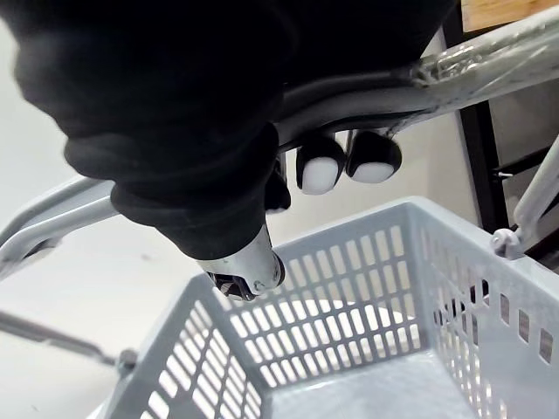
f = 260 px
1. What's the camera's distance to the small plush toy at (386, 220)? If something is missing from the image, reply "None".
None
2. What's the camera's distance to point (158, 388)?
22.8 cm
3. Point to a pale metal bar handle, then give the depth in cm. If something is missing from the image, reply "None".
(488, 53), 9.2 cm
